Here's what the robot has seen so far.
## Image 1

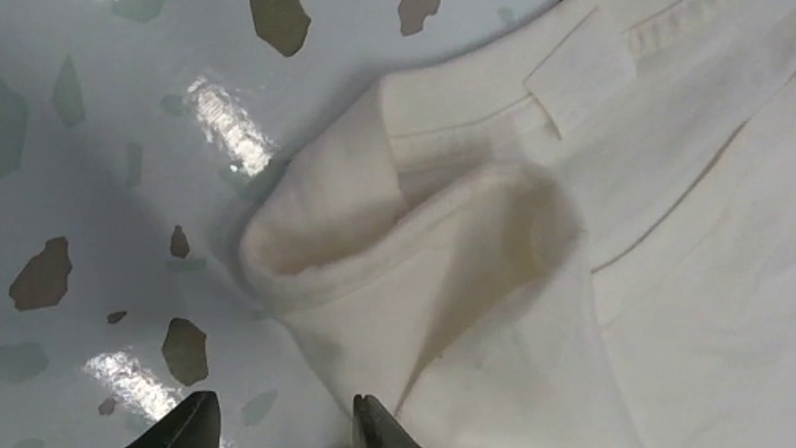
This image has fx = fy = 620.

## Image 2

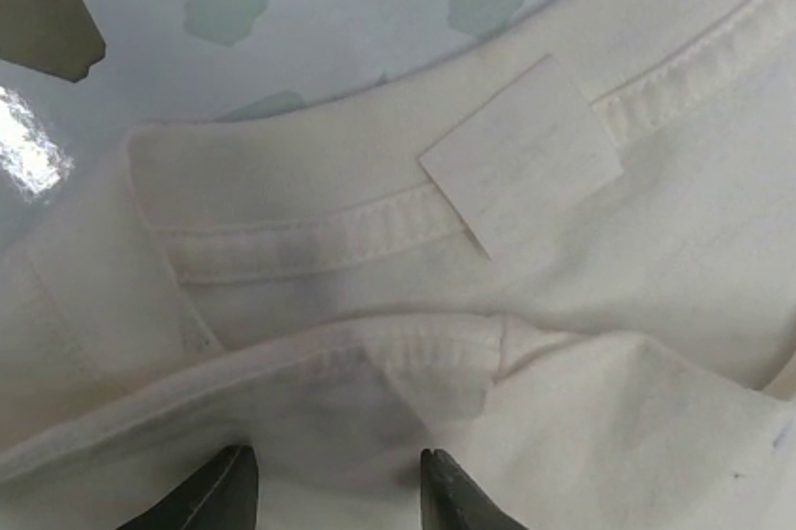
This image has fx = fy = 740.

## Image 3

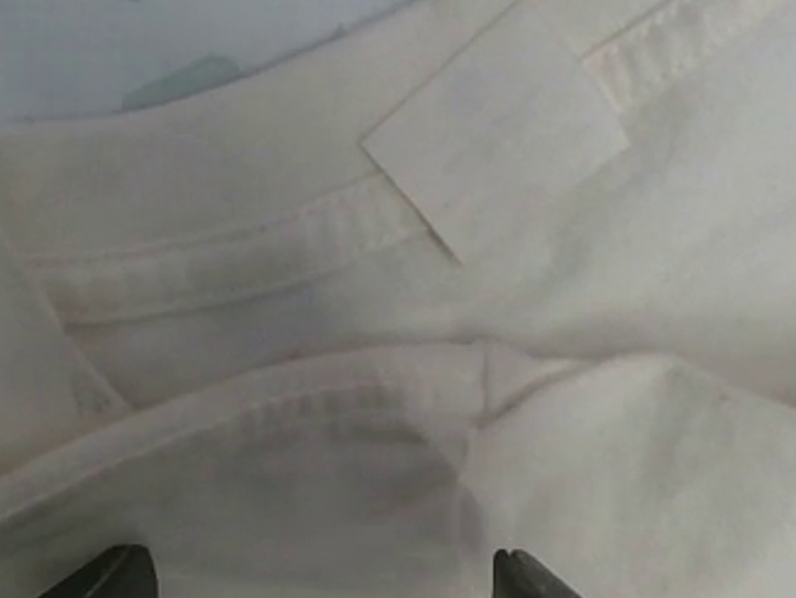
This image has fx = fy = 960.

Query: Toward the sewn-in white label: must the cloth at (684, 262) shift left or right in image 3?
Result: left
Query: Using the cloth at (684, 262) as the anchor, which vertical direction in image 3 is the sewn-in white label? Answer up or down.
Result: up
